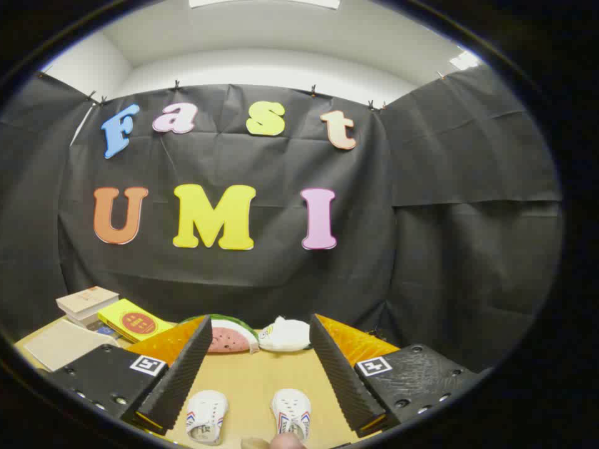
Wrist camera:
Which of the spot at x=137, y=147 or the watermelon-slice toy seen at x=231, y=335 is the shorter distance from the camera?
Answer: the watermelon-slice toy seen at x=231, y=335
The watermelon-slice toy seen at x=231, y=335 to the yellow book seen at x=133, y=320, how far, in metres?
Answer: 0.356 m
The yellow book seen at x=133, y=320 — depth, in metres?
Answer: 0.415 m
